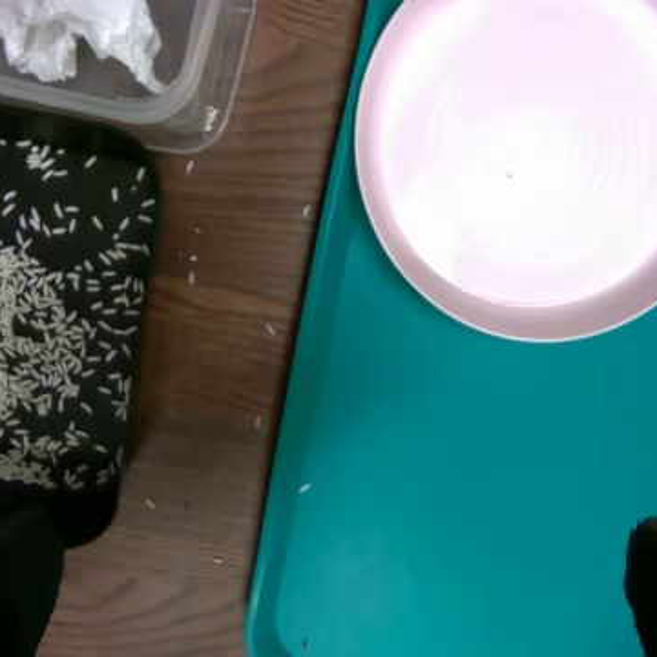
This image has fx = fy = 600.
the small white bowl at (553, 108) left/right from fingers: right: 10.1 cm
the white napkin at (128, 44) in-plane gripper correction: left: 8.9 cm / up: 7.1 cm
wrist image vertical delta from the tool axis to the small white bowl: up: 4.3 cm
